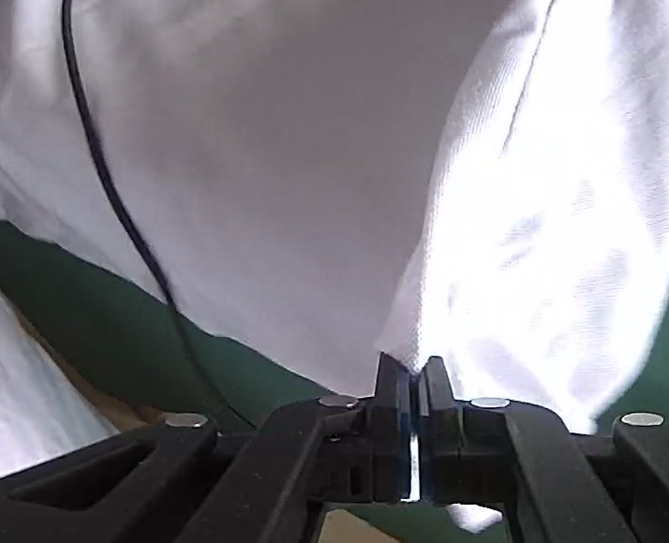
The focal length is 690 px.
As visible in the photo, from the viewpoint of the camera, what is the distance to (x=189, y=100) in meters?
0.242

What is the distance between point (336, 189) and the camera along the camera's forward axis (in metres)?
0.221

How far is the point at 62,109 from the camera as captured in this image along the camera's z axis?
24.5 centimetres

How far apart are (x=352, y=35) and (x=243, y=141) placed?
63 mm

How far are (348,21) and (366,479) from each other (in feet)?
0.676

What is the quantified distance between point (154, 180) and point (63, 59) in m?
0.075

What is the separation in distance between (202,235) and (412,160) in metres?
0.073

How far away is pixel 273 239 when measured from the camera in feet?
0.712

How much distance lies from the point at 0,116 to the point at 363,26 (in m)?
0.149

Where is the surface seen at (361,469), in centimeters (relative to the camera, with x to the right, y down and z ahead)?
(0.3, 2.8, 9.5)

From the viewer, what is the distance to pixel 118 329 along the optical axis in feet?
0.821

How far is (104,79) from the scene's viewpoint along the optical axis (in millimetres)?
250

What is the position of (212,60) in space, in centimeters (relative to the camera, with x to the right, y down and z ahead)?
(-4.7, -7.9, 25.0)

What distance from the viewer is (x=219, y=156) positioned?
230mm

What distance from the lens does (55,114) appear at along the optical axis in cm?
24.4

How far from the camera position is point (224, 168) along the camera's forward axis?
0.228 metres

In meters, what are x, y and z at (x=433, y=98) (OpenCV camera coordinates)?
(0.035, -0.061, 0.238)
